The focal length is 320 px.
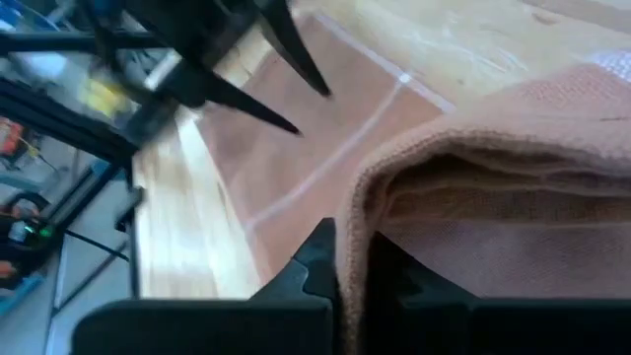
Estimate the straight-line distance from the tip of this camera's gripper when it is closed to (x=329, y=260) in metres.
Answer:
0.04

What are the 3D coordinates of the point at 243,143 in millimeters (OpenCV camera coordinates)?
(-76, -36, 335)

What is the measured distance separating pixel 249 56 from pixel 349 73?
0.18 meters

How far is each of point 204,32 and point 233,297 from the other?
19.3 cm

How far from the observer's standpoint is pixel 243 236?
276mm

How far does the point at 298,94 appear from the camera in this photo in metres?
0.31

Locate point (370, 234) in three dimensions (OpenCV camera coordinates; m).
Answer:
(0.014, 0.015, 0.085)

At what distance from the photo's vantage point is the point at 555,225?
14.8cm

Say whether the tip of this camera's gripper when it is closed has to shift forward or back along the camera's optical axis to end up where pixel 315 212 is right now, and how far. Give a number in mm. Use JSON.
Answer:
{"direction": "forward", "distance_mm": 131}

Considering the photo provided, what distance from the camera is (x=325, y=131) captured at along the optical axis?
270 mm

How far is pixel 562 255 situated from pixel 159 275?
33.0 cm

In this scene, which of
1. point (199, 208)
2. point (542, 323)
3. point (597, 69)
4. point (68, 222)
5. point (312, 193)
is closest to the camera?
point (542, 323)

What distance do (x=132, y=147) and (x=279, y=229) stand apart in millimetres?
364

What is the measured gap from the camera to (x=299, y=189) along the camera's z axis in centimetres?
25.9

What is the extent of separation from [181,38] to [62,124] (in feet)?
1.12

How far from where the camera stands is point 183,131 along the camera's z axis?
0.43m

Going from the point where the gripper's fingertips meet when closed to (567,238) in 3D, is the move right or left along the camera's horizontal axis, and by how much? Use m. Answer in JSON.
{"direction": "right", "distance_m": 0.104}

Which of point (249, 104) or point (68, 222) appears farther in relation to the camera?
point (68, 222)

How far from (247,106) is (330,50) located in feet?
0.45

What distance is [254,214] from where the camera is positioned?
0.28m

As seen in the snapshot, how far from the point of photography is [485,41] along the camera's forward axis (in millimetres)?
216

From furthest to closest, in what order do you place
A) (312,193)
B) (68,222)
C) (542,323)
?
(68,222), (312,193), (542,323)

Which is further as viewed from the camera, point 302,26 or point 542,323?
point 302,26

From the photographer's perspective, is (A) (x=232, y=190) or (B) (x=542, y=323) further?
(A) (x=232, y=190)

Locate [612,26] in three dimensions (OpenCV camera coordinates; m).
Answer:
(0.161, -0.083, 0.174)

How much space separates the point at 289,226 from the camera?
24.9 centimetres

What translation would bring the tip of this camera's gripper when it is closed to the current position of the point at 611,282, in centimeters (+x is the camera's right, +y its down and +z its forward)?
(11.1, 2.5, 2.2)
